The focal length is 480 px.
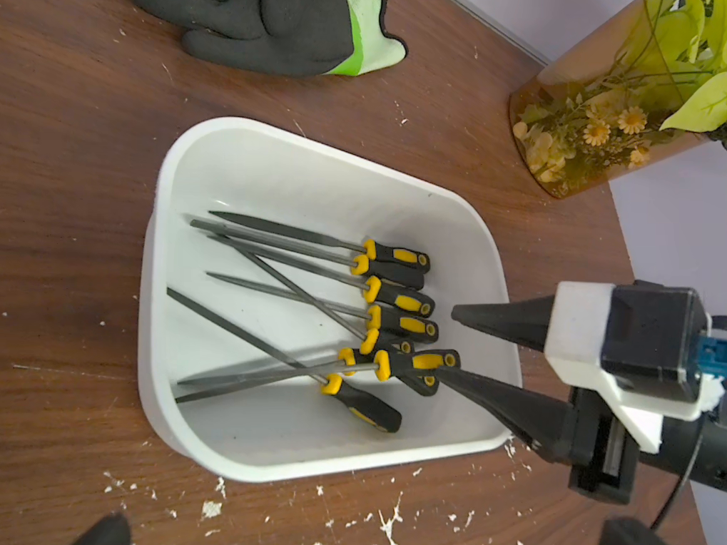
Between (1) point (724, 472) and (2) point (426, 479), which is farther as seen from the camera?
(2) point (426, 479)

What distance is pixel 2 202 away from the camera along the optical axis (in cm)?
22.4

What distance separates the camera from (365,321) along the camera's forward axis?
0.339 meters

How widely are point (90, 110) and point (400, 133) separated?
0.254 metres

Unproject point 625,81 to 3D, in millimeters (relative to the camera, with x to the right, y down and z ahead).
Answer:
(261, -178, 474)

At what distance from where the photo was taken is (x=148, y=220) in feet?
0.868

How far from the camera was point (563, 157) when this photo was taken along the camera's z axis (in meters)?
0.536

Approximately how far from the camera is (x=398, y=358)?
31.2 centimetres

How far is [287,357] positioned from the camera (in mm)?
287

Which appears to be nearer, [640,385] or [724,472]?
[640,385]

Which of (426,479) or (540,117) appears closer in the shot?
(426,479)

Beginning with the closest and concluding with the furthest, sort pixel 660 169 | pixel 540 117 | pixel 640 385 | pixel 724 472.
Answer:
pixel 640 385 < pixel 724 472 < pixel 540 117 < pixel 660 169

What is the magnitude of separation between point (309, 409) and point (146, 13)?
9.97 inches

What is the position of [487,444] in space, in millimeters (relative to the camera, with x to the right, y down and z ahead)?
(73, 94, 287)

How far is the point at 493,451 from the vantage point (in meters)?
0.395

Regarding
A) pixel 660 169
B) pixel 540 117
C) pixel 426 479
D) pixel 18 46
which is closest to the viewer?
pixel 18 46

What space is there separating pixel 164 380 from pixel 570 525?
0.398m

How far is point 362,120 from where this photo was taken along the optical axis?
40.2 cm

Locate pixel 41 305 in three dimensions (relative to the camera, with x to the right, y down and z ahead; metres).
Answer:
(-0.150, 0.014, 0.223)

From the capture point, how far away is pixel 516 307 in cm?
26.3

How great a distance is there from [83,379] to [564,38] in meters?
0.719

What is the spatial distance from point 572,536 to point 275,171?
0.391m

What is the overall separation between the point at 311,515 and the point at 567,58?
1.663 ft
